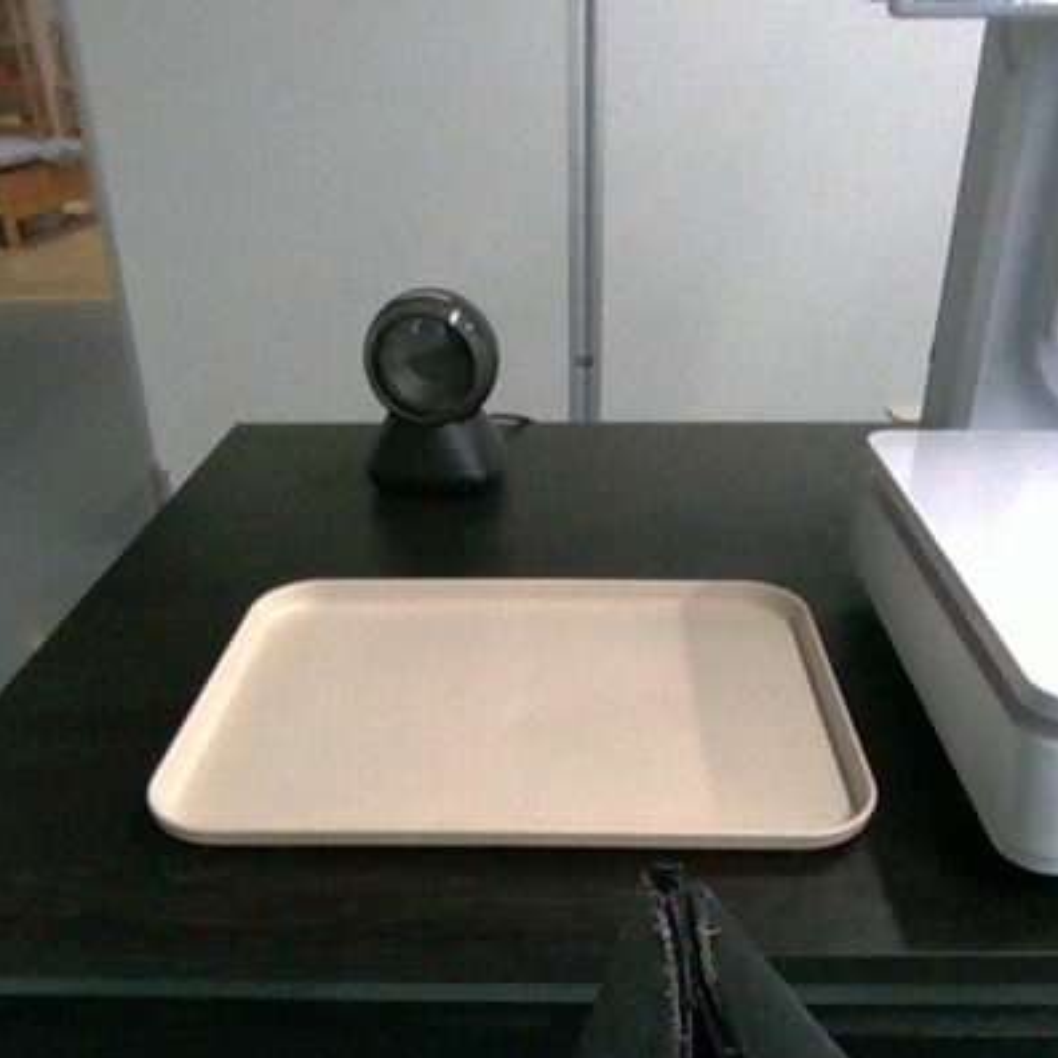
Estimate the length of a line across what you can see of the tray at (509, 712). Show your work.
Actual size ≈ 30.1 cm
Edges: (194, 709), (849, 716)
Apparent size = √((849 - 194)² + (716 - 709)²) = 655 px
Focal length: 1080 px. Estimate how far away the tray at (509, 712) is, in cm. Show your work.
Depth = focal length × actual size / apparent size = 1080 × 30.1 / 655 = 49.6 cm
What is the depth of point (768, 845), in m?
0.417
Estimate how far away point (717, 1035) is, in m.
0.079
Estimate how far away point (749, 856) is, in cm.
42.3
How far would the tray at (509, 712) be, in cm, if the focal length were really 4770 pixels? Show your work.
Depth = focal length × actual size / apparent size = 4770 × 30.1 / 655 = 219.2 cm
